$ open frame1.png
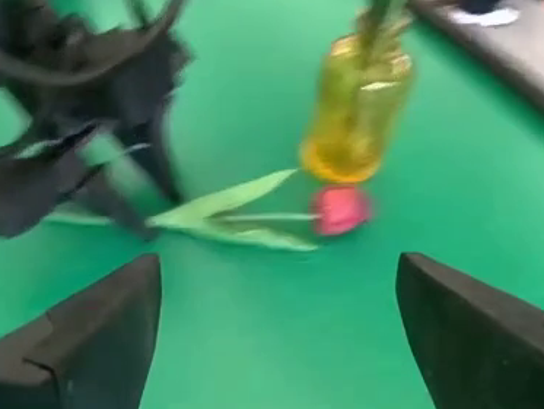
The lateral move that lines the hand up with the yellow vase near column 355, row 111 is 74 mm to the right.
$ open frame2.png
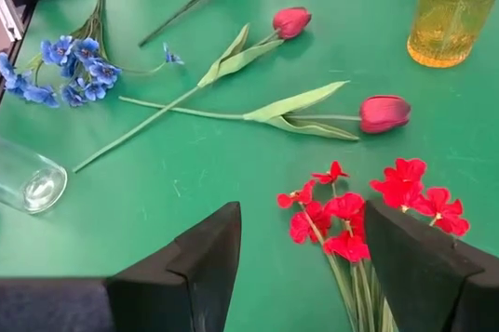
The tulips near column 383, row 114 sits 269 mm from the camera.
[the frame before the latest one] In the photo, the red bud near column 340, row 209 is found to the right of the gripper.
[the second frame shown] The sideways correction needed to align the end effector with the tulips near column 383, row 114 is 92 mm to the right.
